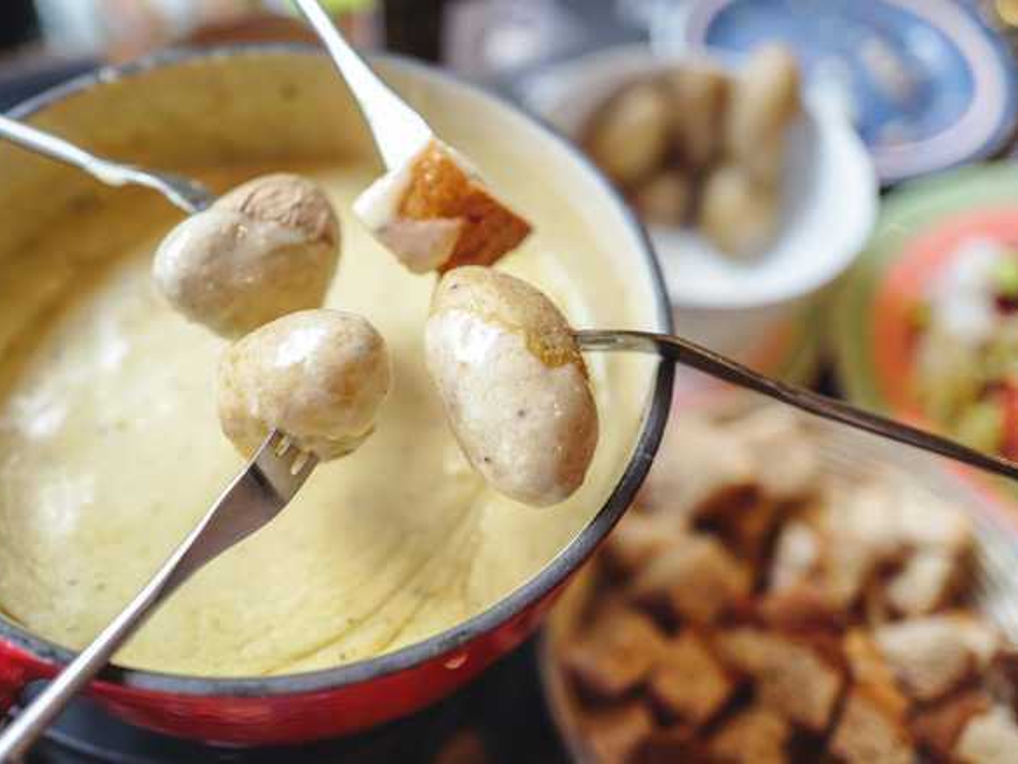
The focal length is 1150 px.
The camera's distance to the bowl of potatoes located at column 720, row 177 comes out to 50 centimetres.
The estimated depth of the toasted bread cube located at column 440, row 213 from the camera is 26 centimetres.
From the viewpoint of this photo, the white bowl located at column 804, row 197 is 51 centimetres away.
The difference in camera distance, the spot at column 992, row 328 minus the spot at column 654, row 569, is 7 centimetres.
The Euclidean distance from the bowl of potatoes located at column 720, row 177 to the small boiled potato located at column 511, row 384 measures 31 centimetres.
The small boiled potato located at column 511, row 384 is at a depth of 23 centimetres.
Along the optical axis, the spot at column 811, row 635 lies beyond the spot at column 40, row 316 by 7 centimetres.
